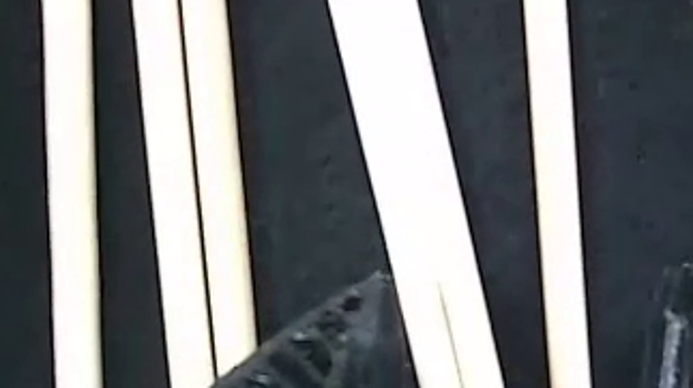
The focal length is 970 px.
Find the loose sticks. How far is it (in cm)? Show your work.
Pixel: (389, 155)
Edges: (377, 202), (458, 183)
Size in pixels = √((458 − 377)² + (202 − 183)²) = 83 px
Real size ≈ 1.2 cm
Distance from the camera = focal length × real size ÷ size in pixels = 970 × 1.2 ÷ 83 = 14.0 cm
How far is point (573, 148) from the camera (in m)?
0.143
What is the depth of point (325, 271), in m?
0.144
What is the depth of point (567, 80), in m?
0.141
